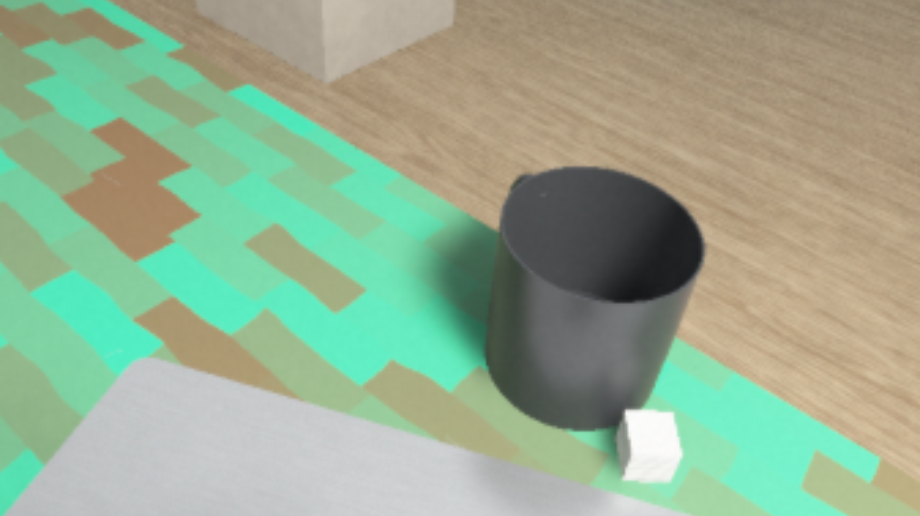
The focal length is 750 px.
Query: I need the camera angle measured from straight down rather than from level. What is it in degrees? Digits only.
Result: 46
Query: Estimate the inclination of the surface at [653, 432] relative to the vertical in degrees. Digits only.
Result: 90
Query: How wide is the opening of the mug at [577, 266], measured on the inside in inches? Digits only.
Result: 3.8
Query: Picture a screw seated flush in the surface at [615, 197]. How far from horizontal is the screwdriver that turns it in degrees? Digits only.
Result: 0
